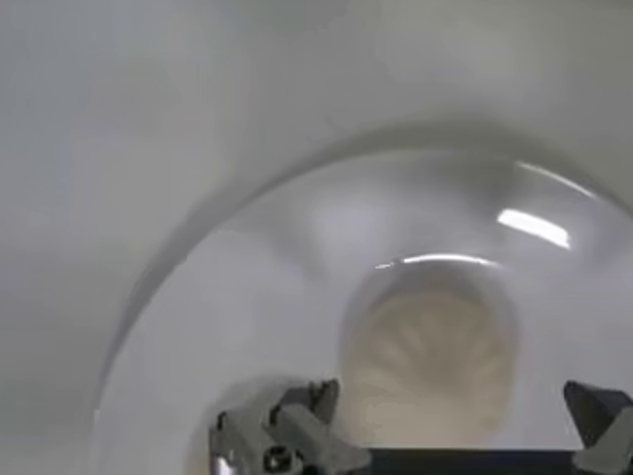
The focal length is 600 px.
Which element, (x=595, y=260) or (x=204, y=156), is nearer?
(x=595, y=260)

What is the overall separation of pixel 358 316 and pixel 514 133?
12.8 cm

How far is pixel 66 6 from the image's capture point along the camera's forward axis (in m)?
0.32

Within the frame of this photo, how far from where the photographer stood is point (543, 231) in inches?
11.21

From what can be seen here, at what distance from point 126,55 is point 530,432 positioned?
0.911ft

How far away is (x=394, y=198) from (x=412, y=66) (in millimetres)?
77

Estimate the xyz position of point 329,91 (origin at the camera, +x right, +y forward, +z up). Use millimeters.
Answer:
(8, 312, 75)

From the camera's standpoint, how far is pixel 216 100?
1.028 ft

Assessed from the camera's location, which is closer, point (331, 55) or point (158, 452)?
point (158, 452)

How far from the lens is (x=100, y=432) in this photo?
27.8 cm

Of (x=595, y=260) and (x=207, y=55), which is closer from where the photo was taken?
(x=595, y=260)

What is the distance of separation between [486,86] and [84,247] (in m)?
0.22

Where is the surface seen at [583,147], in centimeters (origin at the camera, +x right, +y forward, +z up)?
(14.5, 30.6, 5.0)

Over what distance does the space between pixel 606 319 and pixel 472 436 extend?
9.1 cm

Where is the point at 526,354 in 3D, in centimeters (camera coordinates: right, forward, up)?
(10.8, 28.9, -6.0)

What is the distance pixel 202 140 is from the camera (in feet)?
1.02

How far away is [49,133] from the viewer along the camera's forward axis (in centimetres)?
31.4

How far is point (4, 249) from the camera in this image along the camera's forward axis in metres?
0.31

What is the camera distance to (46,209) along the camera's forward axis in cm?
31.0

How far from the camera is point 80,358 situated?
0.30 m

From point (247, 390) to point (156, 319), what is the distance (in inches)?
2.09
